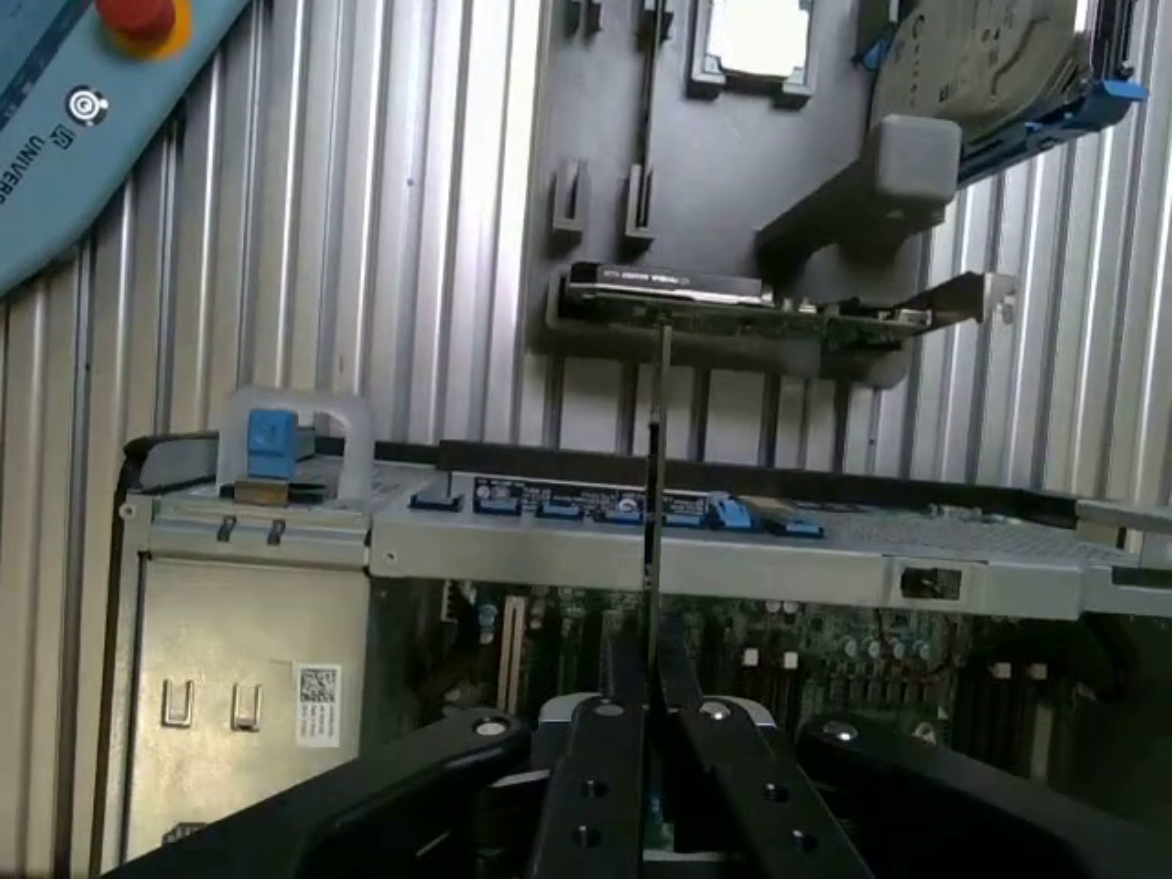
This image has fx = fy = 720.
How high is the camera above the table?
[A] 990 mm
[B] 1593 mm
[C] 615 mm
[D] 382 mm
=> D
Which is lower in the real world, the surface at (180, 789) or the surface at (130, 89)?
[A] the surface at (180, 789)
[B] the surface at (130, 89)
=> B
